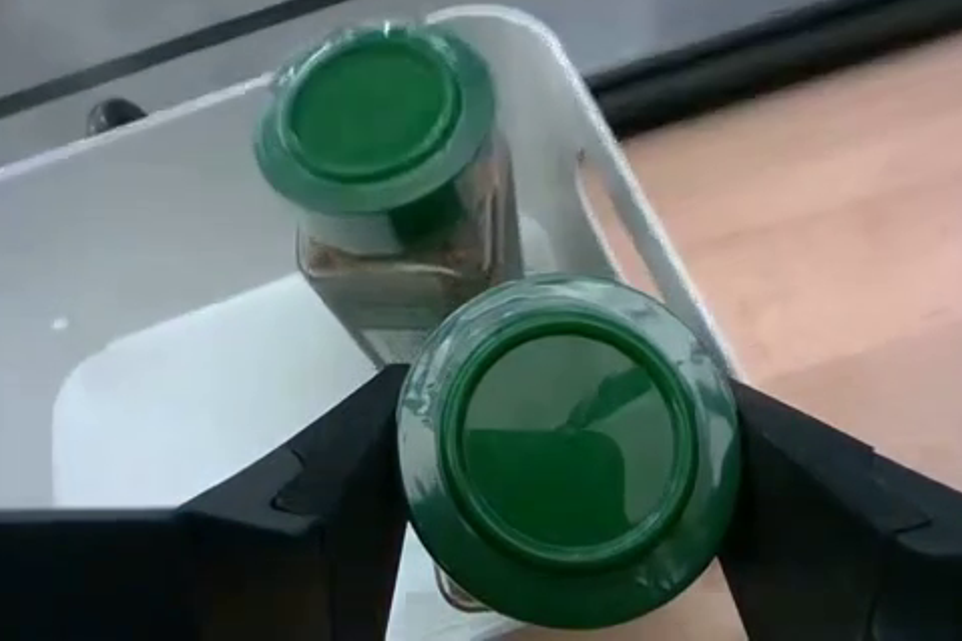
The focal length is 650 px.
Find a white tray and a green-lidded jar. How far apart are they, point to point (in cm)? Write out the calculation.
White tray: pixel (131, 280), depth ≈ 20.7 cm
Green-lidded jar: pixel (569, 445), depth ≈ 8.2 cm
Difference in the image plane ≈ 12.4 cm
Depth difference = 20.7 − 8.2 = 12.5 cm
Straight-line distance = √(difference in the image plane² + depth difference²) = √(12.4² + 12.5²) = 17.6 cm
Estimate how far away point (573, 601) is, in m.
0.079
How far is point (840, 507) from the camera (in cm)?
6.5
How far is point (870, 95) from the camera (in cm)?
23.6
